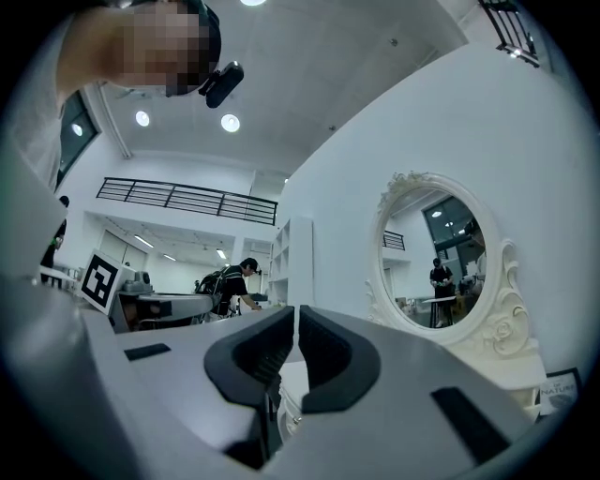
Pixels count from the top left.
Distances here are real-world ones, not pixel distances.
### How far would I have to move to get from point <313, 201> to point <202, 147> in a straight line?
4.65m.

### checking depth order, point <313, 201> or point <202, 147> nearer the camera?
Point <313, 201>.

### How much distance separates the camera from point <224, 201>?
3.40m.

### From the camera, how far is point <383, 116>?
0.69m.

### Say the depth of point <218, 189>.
3.80m.

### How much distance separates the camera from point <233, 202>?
3.48m.

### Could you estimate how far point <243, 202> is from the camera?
3.53m.

